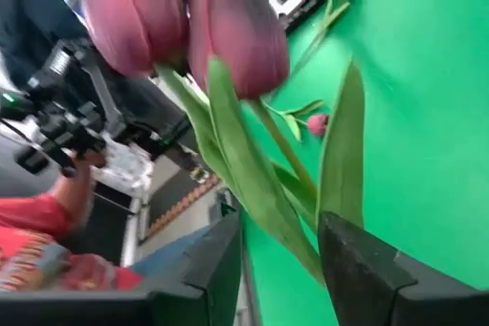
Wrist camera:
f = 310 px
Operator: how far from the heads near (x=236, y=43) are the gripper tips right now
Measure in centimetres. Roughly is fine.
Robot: 6
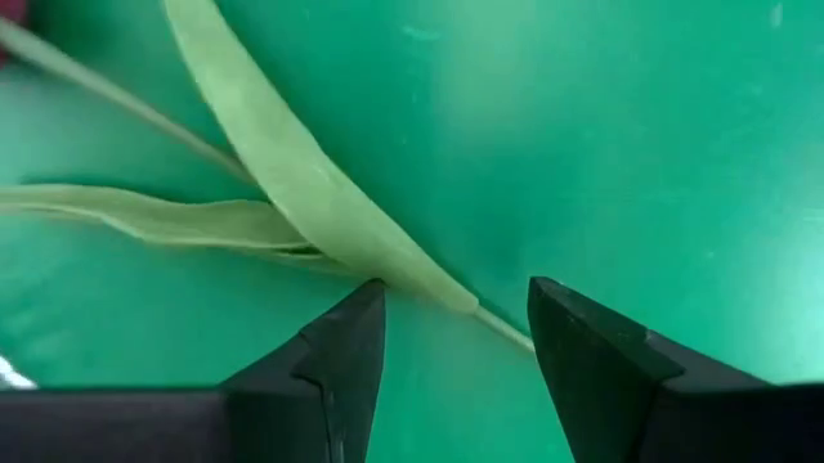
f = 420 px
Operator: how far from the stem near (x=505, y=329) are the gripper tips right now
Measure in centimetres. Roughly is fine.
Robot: 3
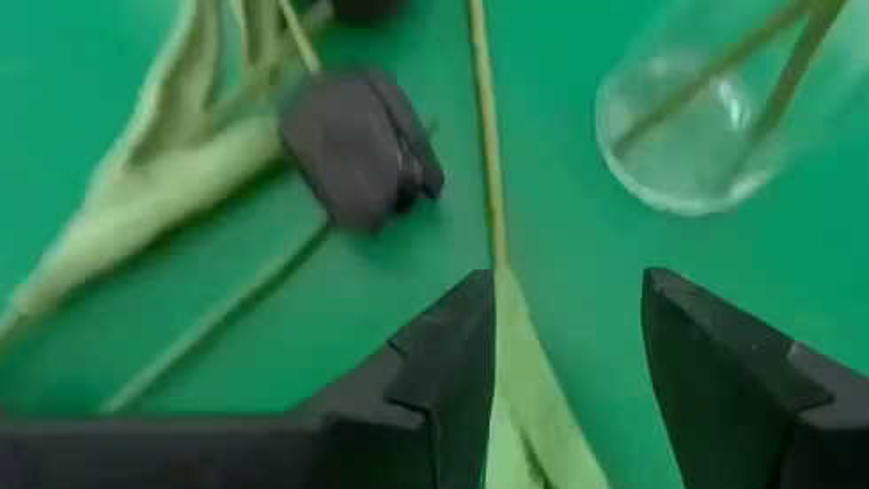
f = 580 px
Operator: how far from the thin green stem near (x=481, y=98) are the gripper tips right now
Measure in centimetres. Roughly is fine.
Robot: 10
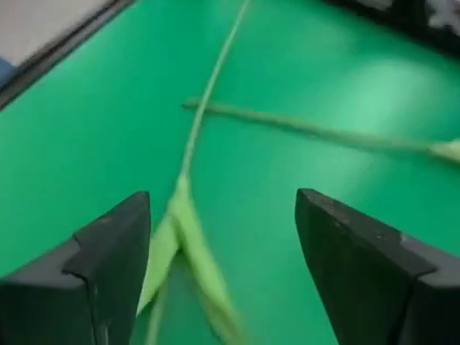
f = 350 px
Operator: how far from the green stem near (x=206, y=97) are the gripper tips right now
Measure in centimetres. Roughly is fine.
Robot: 18
